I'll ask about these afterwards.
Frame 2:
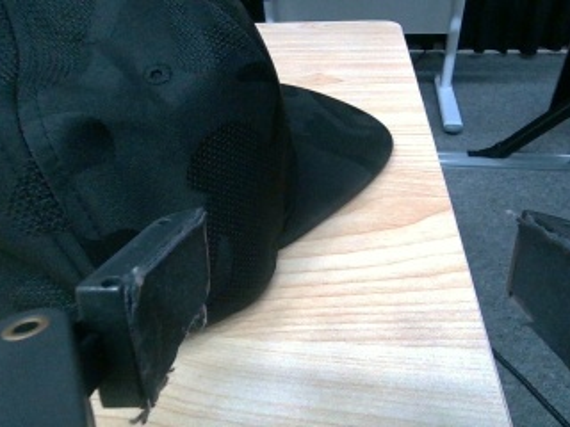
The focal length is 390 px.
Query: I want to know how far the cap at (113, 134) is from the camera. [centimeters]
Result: 11.6cm
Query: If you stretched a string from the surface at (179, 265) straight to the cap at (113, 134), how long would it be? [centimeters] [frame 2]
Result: 5.6cm
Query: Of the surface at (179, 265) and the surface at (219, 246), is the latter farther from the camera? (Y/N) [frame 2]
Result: Y
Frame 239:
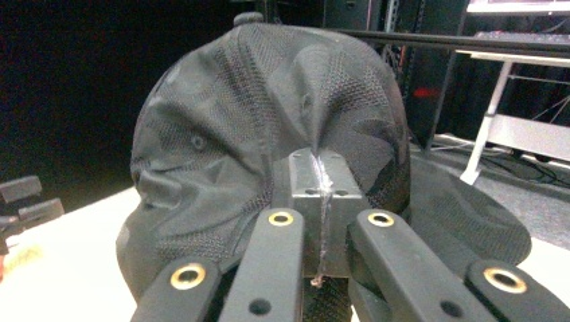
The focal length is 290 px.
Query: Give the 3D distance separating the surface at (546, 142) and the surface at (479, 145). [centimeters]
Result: 26.3cm
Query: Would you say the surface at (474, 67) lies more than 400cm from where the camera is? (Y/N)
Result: N
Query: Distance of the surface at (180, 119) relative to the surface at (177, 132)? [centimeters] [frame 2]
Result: 0.4cm
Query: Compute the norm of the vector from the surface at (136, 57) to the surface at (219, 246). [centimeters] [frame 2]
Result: 6.5cm
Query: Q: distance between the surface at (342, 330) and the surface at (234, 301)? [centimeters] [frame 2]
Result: 4.2cm
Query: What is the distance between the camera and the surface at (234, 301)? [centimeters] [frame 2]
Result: 14.9cm
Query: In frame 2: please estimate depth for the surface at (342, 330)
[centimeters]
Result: 14.4cm
